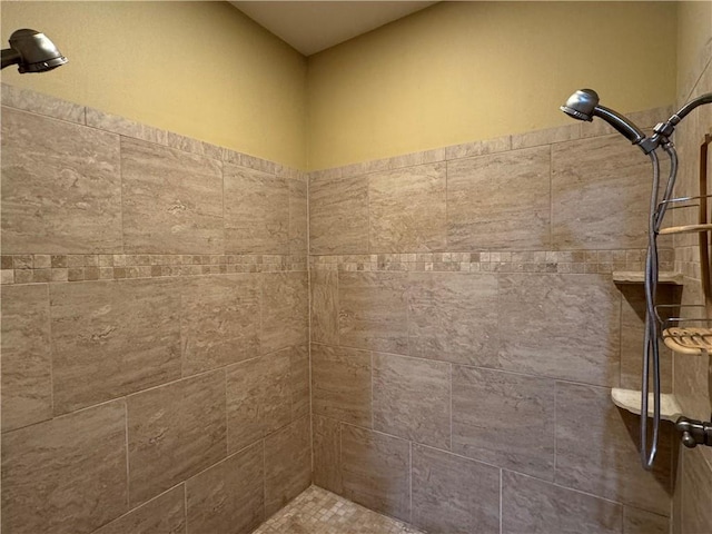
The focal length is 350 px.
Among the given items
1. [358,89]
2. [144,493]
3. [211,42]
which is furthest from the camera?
[358,89]

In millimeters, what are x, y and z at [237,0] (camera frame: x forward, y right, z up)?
(1448, -487, 1096)

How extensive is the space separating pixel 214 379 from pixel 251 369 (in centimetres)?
18

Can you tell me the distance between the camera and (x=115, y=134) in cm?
111

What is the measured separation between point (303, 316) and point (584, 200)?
132 centimetres

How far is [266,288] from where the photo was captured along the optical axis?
1617mm

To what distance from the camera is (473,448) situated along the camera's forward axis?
1432 millimetres

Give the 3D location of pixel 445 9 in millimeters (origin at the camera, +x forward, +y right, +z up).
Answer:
(1476, 375, 1080)

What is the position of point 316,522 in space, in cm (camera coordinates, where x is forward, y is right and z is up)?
(162, -18, -118)

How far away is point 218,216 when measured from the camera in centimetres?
142

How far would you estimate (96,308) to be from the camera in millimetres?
1065

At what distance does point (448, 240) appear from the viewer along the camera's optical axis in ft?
4.81

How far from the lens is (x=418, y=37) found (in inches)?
60.7

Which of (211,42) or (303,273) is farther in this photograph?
(303,273)

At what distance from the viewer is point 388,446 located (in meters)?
1.64

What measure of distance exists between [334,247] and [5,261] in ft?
3.89

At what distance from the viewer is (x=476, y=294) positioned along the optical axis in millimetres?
1411

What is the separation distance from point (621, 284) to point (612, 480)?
0.67 metres

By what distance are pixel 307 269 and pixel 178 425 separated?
904mm

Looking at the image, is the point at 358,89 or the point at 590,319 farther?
the point at 358,89

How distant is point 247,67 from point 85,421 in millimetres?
1471

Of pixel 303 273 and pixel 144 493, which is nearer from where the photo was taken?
pixel 144 493

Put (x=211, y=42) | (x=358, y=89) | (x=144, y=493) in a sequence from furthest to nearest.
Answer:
(x=358, y=89) → (x=211, y=42) → (x=144, y=493)
